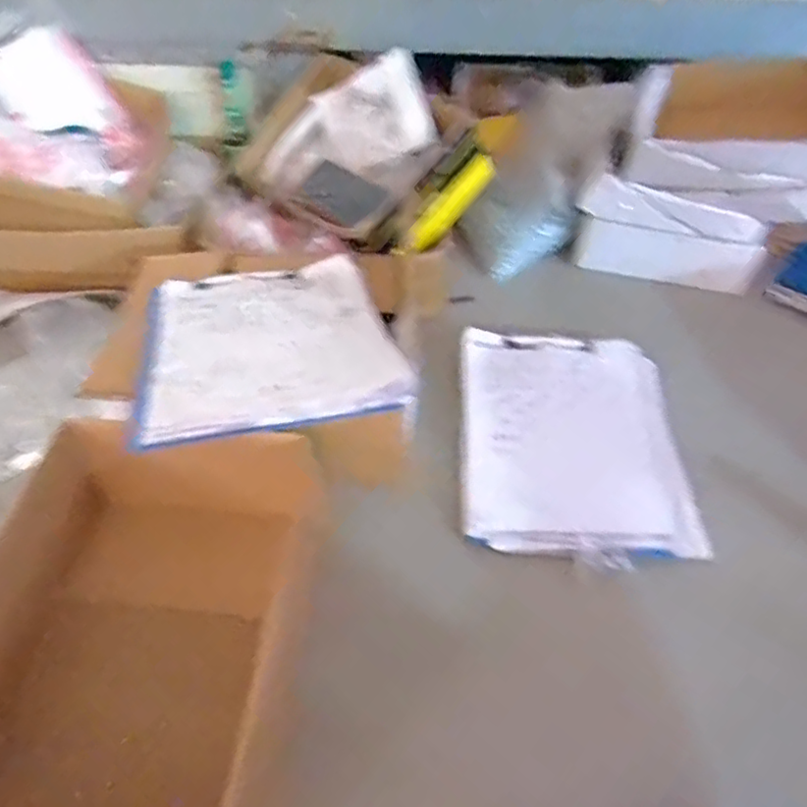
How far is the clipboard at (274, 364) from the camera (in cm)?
60.3
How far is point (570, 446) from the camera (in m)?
0.709
